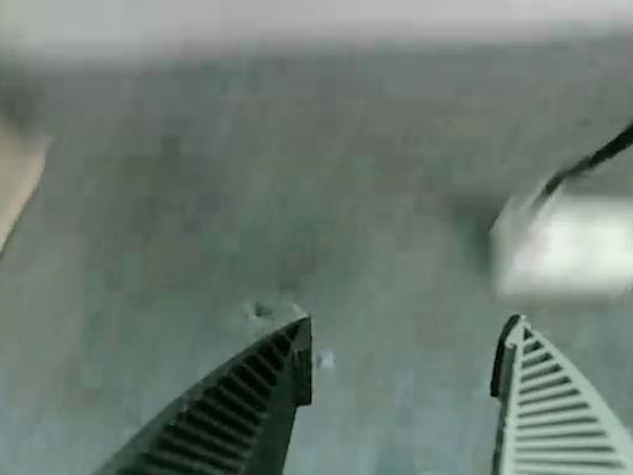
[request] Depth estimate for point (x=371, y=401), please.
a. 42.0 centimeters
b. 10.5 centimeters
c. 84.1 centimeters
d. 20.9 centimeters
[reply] d
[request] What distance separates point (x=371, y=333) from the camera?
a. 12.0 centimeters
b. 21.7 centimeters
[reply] b
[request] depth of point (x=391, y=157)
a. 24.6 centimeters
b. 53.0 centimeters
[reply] a
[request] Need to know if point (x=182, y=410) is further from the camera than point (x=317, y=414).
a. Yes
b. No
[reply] b
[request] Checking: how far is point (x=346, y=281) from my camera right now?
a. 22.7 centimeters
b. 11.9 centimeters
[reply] a
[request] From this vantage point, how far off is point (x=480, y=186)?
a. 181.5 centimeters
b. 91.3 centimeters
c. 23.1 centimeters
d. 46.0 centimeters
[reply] c
